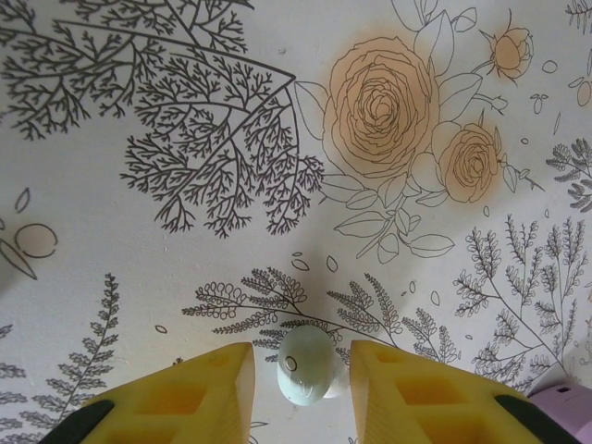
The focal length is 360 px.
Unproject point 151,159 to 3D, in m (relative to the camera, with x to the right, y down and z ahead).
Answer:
(-0.033, -0.014, 0.080)

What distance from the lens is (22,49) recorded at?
6.6cm

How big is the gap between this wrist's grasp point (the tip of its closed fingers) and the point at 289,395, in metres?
0.01

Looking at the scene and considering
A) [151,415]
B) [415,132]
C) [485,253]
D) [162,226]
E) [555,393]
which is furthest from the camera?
[555,393]

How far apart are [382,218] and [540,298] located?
0.10 meters

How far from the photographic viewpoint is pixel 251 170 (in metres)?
0.09

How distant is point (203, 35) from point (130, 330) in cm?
7.0

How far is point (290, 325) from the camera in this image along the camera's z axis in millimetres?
105

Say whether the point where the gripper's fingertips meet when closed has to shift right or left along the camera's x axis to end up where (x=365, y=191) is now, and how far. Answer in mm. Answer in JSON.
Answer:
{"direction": "right", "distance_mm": 19}

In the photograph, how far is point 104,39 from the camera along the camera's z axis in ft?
0.23

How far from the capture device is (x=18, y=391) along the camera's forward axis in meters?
0.08

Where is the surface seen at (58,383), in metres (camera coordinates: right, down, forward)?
(-0.054, 0.037, 0.081)

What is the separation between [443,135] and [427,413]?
85 millimetres

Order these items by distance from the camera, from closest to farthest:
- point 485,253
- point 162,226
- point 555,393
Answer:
point 162,226
point 485,253
point 555,393

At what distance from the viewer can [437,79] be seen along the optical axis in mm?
109

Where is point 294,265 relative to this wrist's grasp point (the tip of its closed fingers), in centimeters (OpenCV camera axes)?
(-0.2, -2.3, 0.8)

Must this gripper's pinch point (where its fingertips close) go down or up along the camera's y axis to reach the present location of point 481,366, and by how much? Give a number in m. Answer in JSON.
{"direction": "down", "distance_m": 0.026}

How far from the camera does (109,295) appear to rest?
0.269 feet

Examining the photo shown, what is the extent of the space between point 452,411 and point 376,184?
0.211 feet

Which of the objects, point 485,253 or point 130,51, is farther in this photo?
point 485,253

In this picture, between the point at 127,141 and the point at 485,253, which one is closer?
the point at 127,141

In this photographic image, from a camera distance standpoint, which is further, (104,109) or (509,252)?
(509,252)

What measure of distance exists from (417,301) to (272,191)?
68 mm

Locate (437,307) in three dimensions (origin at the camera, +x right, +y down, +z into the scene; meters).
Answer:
(0.050, 0.031, 0.131)

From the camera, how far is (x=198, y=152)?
8.4 cm

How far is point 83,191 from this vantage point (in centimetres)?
7.5
